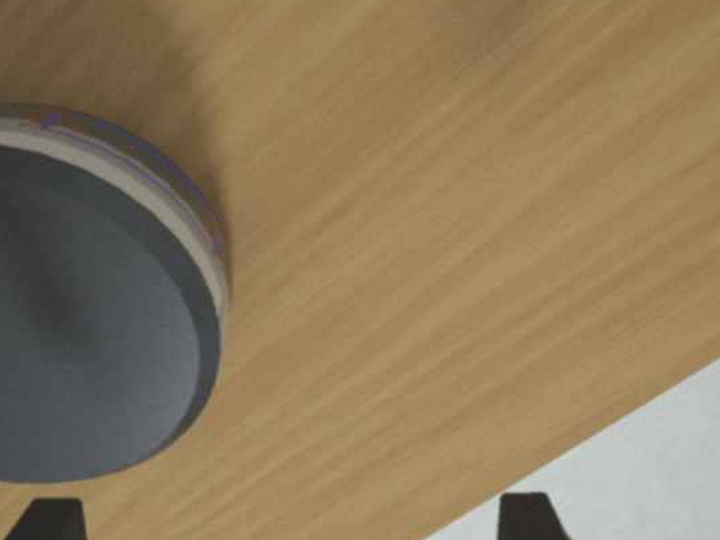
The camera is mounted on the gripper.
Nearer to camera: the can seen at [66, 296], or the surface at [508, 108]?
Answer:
the can seen at [66, 296]
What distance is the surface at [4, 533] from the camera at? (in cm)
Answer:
20.9 centimeters
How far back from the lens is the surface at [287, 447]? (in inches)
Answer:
7.9 inches
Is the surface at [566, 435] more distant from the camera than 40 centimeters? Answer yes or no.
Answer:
no
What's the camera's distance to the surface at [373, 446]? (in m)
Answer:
0.202 meters
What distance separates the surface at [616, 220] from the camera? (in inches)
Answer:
6.6 inches
